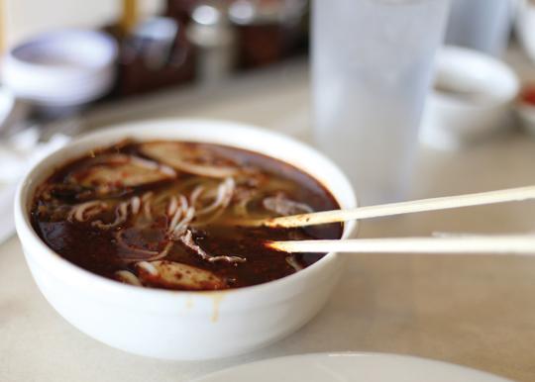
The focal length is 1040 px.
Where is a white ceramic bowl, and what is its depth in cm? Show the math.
Location: (184, 310)
Endpoints: (33, 274), (339, 256)
Size in pixels = √((339 - 33)² + (274 - 256)²) = 307 px
True size ≈ 15.8 cm
Depth = focal length × true size / size in pixels = 1040 × 15.8 / 307 = 53.5 cm
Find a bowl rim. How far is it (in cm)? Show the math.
Location: (162, 293)
Endpoints: (17, 222), (353, 195)
Size in pixels = √((353 - 17)² + (222 - 195)²) = 337 px
True size ≈ 17.5 cm
Depth = focal length × true size / size in pixels = 1040 × 17.5 / 337 = 54.0 cm
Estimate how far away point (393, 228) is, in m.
0.732
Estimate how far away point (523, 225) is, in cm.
75.0
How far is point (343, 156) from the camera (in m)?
0.763
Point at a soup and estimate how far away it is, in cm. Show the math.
Location: (179, 215)
Endpoints: (31, 209), (340, 227)
Size in pixels = √((340 - 31)² + (227 - 209)²) = 310 px
True size ≈ 18.3 cm
Depth = focal length × true size / size in pixels = 1040 × 18.3 / 310 = 61.4 cm
